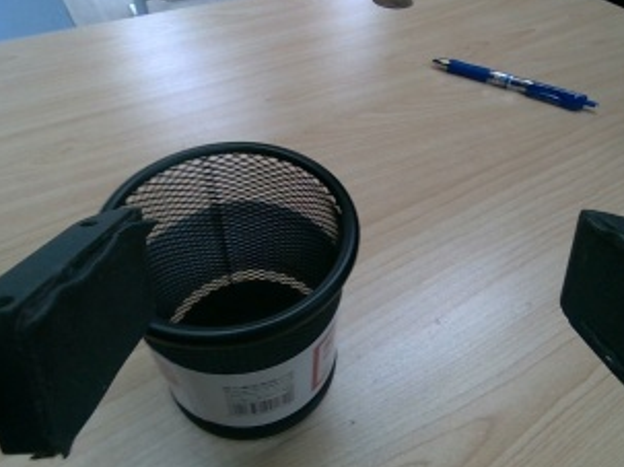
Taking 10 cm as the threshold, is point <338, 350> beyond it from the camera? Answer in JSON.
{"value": true}
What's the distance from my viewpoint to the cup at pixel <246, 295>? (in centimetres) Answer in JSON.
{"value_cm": 23.4}
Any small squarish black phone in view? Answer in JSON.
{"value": false}
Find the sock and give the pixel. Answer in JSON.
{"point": null}
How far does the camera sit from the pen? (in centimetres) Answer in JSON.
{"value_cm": 39.5}
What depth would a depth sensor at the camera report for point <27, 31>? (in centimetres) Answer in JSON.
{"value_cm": 157.1}
